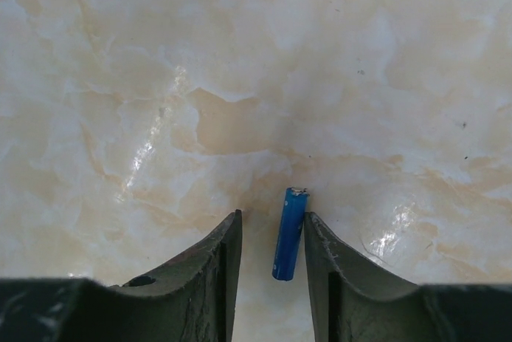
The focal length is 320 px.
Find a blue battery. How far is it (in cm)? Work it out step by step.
Location: (295, 204)
Edges: (281, 280), (298, 188)
Apparent span = sqrt((298 - 281)**2 + (280 - 188)**2) = 94 px
Physical span ~ 4.5 cm
Distance = focal length * physical span / apparent span = 320 * 4.5 / 94 = 15.3 cm
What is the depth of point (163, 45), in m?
0.145
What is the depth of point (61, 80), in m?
0.150
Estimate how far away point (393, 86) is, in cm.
14.2
